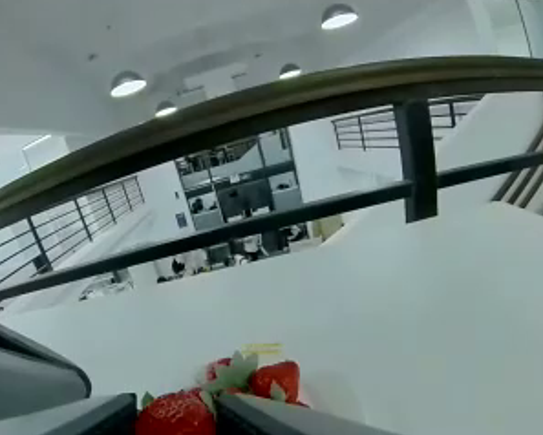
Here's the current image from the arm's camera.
- What's the z-distance of the plate at (317, 395) from the camera?
A. 0.3 ft B. 0.6 ft
- B. 0.6 ft
- The spot at pixel (169, 214) closer than the spot at pixel (390, 368)?
A. Yes B. No
- B. No
- What distance is there between the spot at pixel (390, 368) and the spot at pixel (225, 116)?
A. 1.4 ft B. 0.6 ft
- A. 1.4 ft
